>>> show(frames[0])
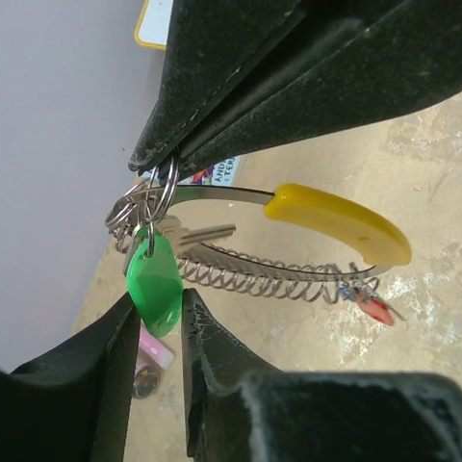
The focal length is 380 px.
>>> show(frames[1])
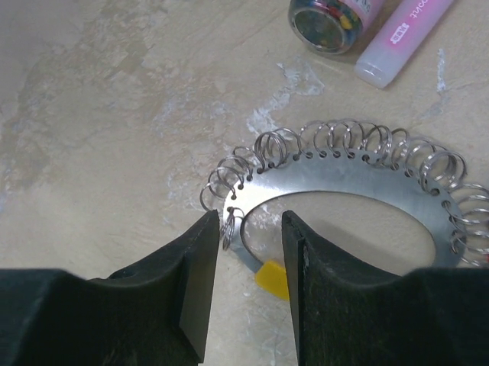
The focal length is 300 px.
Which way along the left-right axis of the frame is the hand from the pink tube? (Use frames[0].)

right

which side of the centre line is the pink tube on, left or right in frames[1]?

right

